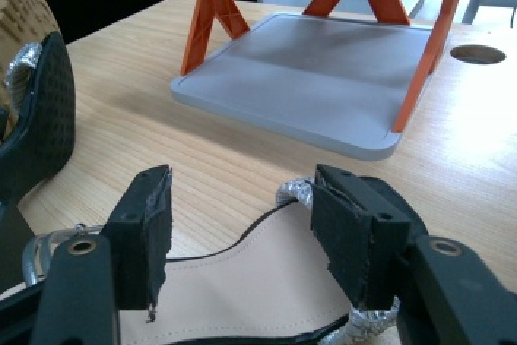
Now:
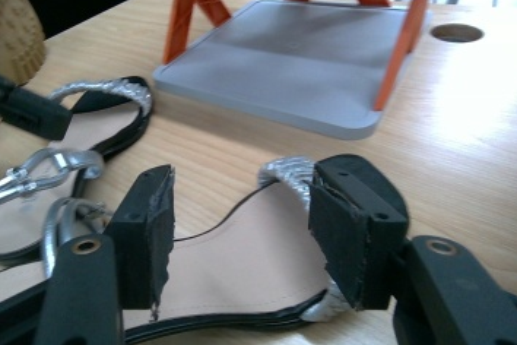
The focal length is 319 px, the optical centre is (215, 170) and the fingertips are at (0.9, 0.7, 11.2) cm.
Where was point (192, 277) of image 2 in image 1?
[207, 297]
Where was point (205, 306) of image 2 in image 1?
[220, 327]
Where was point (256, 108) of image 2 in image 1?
[274, 124]
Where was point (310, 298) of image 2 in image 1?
[328, 325]
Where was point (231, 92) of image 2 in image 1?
[249, 107]
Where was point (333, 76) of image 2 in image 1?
[352, 95]
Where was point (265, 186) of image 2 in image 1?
[283, 205]
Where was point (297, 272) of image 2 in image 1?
[315, 296]
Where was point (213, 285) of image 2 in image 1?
[229, 307]
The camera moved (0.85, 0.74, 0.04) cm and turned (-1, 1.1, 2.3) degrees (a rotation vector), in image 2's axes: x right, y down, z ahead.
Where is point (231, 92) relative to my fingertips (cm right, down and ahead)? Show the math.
Same point in image 1: (249, 107)
Lens distortion: small
With the camera's turn undone = (249, 107) rotated by (1, -1.1, -2.3) degrees = (240, 100)
Disparity in x = 240 − 231 = 9 px, too small to triangulate
Depth ≈ 31.1 cm
Right of the camera = (x − centre x) × depth / focal length = (231 − 215) × 31.1 / 319 = 1.6 cm
Down from the camera = (y − centre y) × depth / focal length = (92 − 170) × 31.1 / 319 = -7.6 cm
Offset = (right, down, depth) − fingertips = (1.6, -7.6, 31.1) − (0.9, 0.7, 11.2) = (0.7, -8.3, 19.9) cm
Between the fingers? no
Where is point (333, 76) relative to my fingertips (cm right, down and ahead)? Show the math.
Same point in image 1: (352, 95)
Lens distortion: small
With the camera's turn undone = (352, 95) rotated by (1, -1.1, -2.3) degrees = (342, 84)
Disparity in x = 342 − 333 = 9 px, too small to triangulate
Depth ≈ 30.8 cm
Right of the camera = (x − centre x) × depth / focal length = (333 − 215) × 30.8 / 319 = 11.4 cm
Down from the camera = (y − centre y) × depth / focal length = (76 − 170) × 30.8 / 319 = -9.1 cm
Offset = (right, down, depth) − fingertips = (11.4, -9.1, 30.8) − (0.9, 0.7, 11.2) = (10.5, -9.8, 19.6) cm
Between the fingers? no
